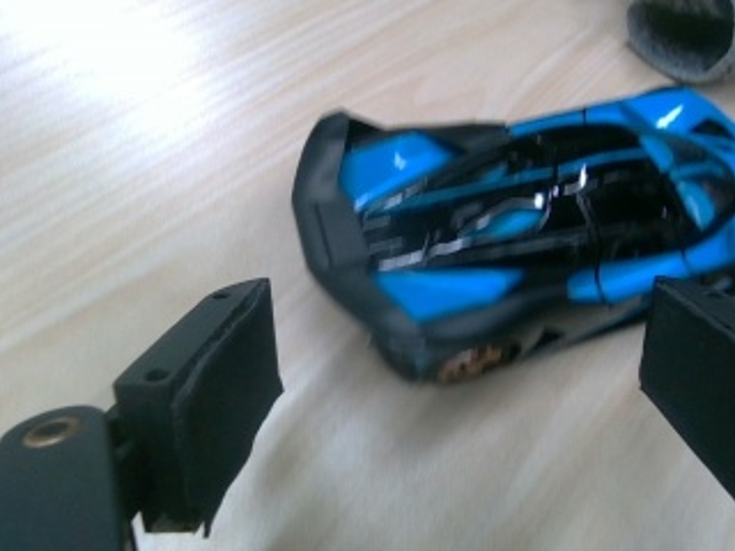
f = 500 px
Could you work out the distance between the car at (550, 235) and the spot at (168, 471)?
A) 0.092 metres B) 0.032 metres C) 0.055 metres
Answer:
A)
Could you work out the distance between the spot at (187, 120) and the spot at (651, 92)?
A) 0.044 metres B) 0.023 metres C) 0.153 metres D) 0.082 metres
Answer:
C)
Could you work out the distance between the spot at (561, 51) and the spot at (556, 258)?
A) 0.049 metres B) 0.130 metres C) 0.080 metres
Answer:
B)
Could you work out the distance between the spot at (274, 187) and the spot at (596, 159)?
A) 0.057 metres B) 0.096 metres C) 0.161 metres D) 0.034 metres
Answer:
B)
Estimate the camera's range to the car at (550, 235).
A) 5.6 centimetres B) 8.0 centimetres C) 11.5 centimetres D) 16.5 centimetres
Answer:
C)
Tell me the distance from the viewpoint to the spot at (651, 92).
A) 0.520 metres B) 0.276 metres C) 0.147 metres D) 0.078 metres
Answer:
C)
